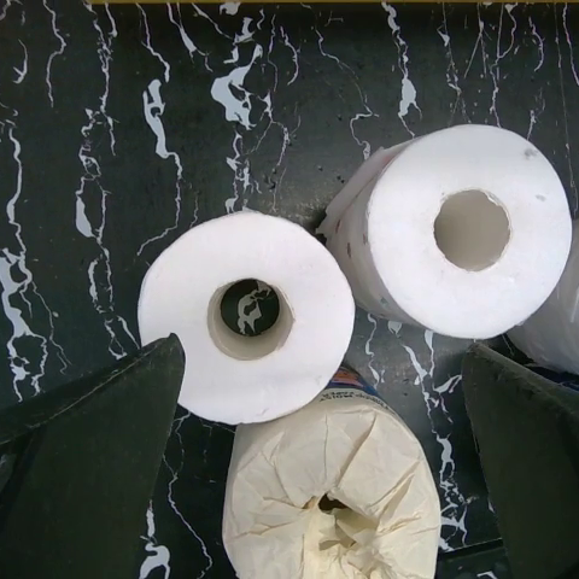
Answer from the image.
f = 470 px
which way should the gripper go, right or left, to give the white roll @ column 246, row 316 more room? Answer: right
Relative to the cream roll @ column 332, row 495, how far left/right, up/down and forward/back is the white roll @ column 246, row 316, using the camera's directions? Roughly is fine. Answer: left 58 mm, up 82 mm and forward 100 mm
